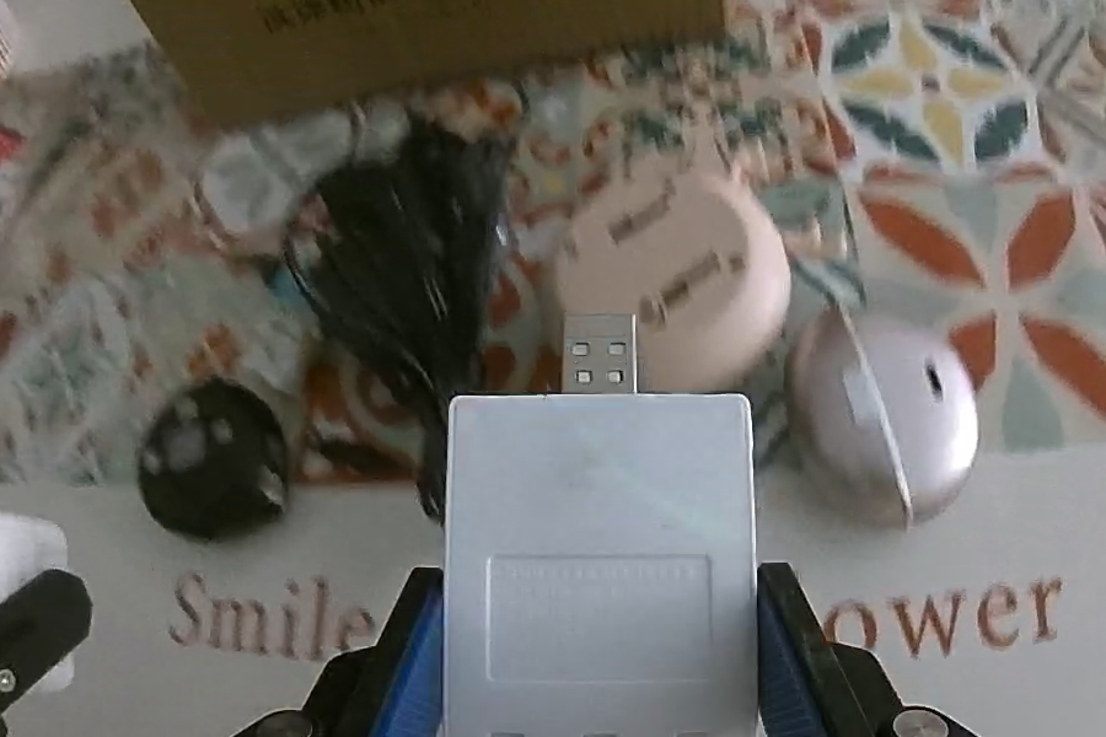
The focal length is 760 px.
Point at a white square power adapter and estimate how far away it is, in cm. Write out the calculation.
Pixel: (602, 507)
Opposite edges: (445, 588), (755, 588)
Span in pixels = 755 − 445 = 310 px
Real span ≈ 4.6 cm
Depth = focal length × real span ÷ span in pixels = 760 × 4.6 ÷ 310 = 11.3 cm
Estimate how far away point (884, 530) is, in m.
0.19
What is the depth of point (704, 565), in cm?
10.9
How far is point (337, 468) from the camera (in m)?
0.23
